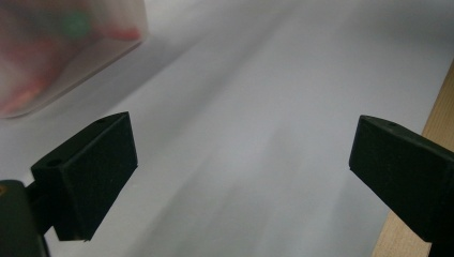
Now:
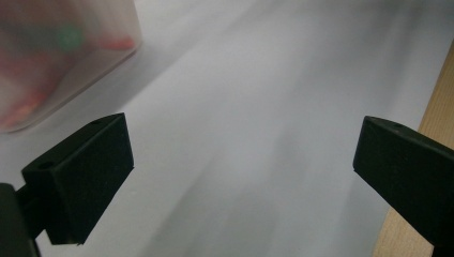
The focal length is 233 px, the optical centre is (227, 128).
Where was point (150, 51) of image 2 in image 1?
[155, 44]
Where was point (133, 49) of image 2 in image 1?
[138, 40]
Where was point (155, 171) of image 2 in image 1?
[158, 165]
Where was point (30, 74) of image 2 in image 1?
[34, 59]
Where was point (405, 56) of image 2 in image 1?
[409, 63]
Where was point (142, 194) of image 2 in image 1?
[144, 187]
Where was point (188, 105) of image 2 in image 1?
[193, 100]
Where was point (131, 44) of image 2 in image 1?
[136, 35]
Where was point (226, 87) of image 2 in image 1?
[231, 84]
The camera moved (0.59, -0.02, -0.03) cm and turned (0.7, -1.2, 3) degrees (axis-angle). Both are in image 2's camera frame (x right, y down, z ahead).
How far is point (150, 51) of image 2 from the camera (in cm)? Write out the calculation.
In image 1: (155, 44)
Lens distortion: small
Without the rotation = (155, 44) rotated by (-0.7, 1.2, -3) degrees = (156, 51)
Parallax in x = 156 - 150 = 6 px, too small to triangulate
Depth: about 20.4 cm
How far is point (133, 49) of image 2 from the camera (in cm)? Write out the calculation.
In image 1: (138, 40)
Lens distortion: small
Without the rotation = (138, 40) rotated by (-0.7, 1.2, -3) degrees = (140, 48)
Parallax in x = 140 - 133 = 7 px, too small to triangulate
Depth: about 19.9 cm
